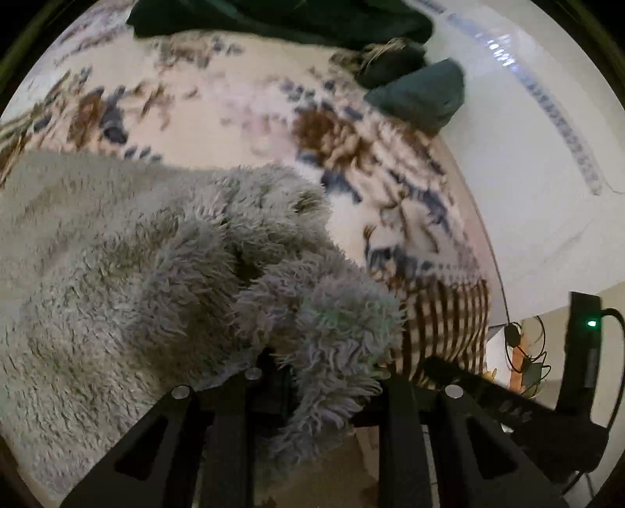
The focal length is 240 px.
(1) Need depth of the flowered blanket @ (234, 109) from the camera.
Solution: Approx. 26.6cm.
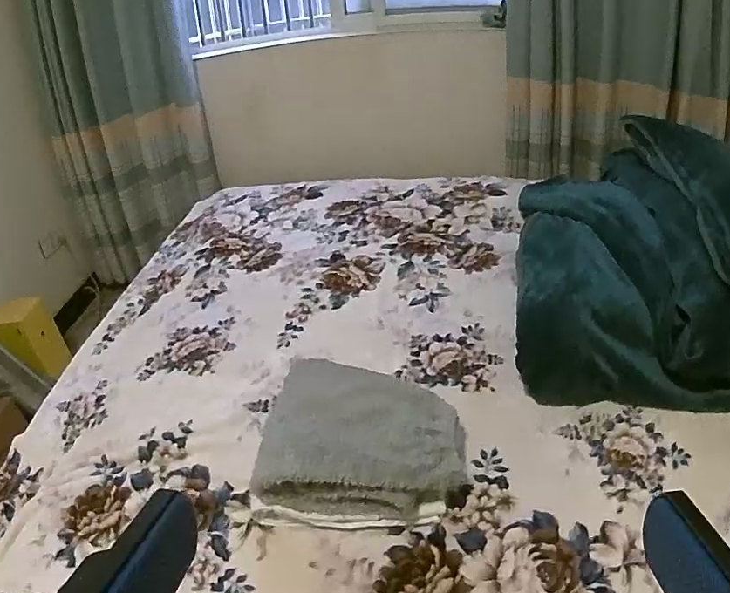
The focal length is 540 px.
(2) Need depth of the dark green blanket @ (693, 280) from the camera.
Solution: Approx. 85.8cm.
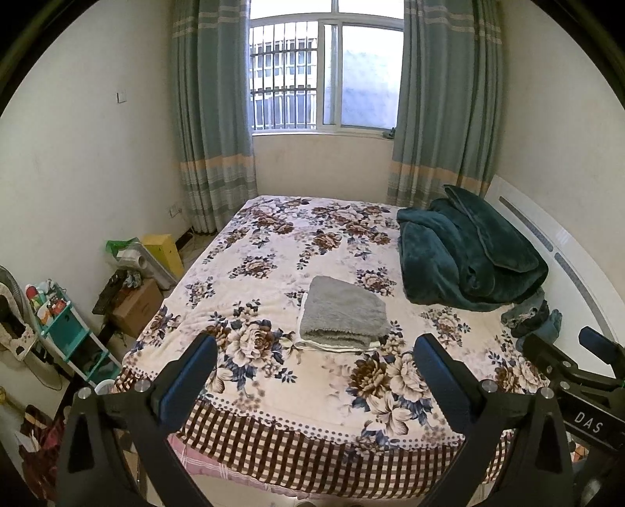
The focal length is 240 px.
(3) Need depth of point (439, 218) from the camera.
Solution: Approx. 110.8cm.
